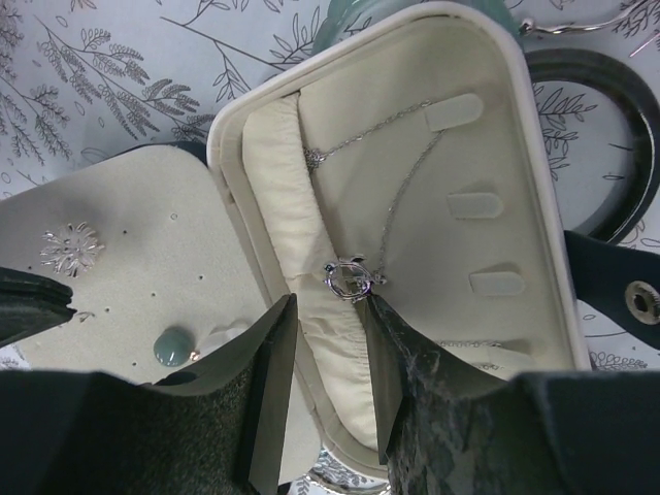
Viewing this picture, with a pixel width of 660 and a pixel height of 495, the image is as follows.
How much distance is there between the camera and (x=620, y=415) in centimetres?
3.2

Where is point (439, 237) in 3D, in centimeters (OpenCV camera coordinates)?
(3.3, -0.5, 12.7)

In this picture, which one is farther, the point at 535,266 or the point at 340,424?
the point at 340,424

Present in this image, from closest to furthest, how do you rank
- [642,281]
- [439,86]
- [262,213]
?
[642,281], [439,86], [262,213]

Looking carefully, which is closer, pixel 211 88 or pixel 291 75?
pixel 291 75

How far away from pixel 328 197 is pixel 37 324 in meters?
0.099

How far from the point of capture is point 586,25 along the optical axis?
4.84 inches

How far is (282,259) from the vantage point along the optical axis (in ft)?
0.528

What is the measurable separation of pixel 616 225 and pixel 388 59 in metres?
0.093

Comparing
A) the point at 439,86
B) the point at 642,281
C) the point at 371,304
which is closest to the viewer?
the point at 642,281

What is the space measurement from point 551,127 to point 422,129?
0.050m

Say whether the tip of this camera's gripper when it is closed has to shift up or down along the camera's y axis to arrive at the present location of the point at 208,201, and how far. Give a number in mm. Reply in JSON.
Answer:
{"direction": "up", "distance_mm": 37}

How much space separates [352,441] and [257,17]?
0.181 m

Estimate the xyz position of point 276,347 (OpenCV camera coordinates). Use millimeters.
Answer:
(-14, 23, 98)

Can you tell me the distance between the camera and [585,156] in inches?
5.30

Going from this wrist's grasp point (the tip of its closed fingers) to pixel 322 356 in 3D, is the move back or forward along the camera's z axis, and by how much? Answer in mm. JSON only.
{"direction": "forward", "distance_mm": 20}

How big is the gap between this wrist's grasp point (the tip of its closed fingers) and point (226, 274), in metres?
0.042

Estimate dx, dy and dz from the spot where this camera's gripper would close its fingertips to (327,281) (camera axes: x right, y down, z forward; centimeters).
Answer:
(-0.2, -0.8, 0.0)

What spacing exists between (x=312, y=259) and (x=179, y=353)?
0.065 m

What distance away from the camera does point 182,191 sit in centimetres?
14.8

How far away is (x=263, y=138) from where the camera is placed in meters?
0.145

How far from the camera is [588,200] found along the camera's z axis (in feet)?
0.455

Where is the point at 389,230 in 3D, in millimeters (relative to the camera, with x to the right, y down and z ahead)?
(19, -7, 137)

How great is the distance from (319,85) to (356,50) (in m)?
0.017

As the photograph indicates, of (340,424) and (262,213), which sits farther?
(340,424)

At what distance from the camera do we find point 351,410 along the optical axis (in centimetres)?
17.4

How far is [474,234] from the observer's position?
0.396ft
